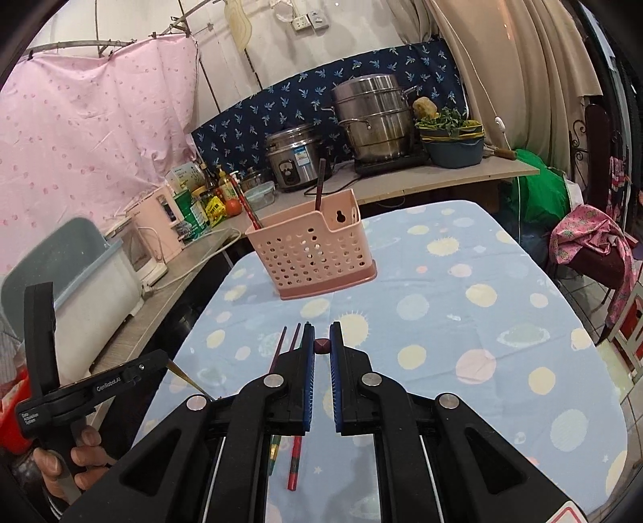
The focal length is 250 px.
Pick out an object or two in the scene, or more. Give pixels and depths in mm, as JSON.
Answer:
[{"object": "dark red chopstick", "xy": [322, 346], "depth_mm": 118}]

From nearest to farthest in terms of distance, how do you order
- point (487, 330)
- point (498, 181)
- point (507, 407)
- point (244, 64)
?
point (507, 407) < point (487, 330) < point (498, 181) < point (244, 64)

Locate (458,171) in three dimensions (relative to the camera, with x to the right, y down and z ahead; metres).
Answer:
(0.429, -0.314, 0.662)

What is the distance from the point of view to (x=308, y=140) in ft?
2.965

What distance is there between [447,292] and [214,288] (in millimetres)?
743

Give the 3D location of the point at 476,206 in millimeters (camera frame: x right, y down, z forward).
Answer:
(369, -154, 506)

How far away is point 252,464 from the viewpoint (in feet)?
0.136

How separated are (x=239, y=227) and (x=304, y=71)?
0.912 m

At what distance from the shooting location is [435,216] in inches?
20.67

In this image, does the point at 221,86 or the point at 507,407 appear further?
the point at 221,86

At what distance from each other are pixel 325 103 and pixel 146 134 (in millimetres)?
881

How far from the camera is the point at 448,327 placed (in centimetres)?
27.9

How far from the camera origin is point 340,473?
0.601 ft

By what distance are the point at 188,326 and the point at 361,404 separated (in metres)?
0.751

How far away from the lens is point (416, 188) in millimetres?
643

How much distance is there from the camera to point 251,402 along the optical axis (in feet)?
0.206

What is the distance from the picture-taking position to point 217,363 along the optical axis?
373mm

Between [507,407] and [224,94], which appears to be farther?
[224,94]
